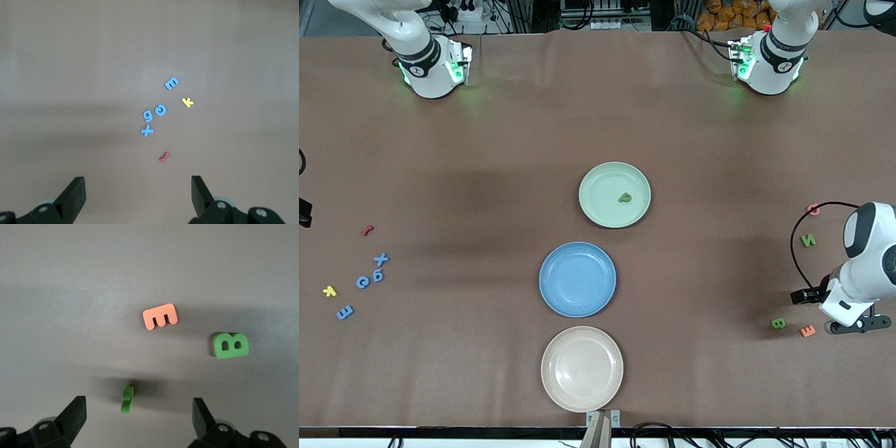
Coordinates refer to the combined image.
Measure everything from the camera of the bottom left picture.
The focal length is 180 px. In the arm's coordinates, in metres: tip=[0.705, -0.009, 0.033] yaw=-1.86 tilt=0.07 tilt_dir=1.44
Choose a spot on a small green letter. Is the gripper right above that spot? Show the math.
Small green letter: pixel (126, 399)
Spot straight below the gripper: (143, 391)
Offset right in the picture ≈ -0.015 m
Offset up in the picture ≈ 0.001 m
Picture right, in the arm's axes = (cos(yaw), sin(yaw)) = (cos(-1.86), sin(-1.86)) = (-0.285, -0.958)
Picture up, in the arm's axes = (-sin(yaw), cos(yaw)) = (0.958, -0.285)
Move = offset right * picture right + offset up * picture up = -0.015 * (-0.285, -0.958) + 0.001 * (0.958, -0.285) = (0.005, 0.014) m
Goal = tip + move = (0.705, -0.009) + (0.005, 0.014) = (0.710, 0.005) m
Length of the move = sqrt(0.005^2 + 0.014^2) = 0.015 m
Lined up (within 0.02 m)? 0.015 < 0.02, so yes
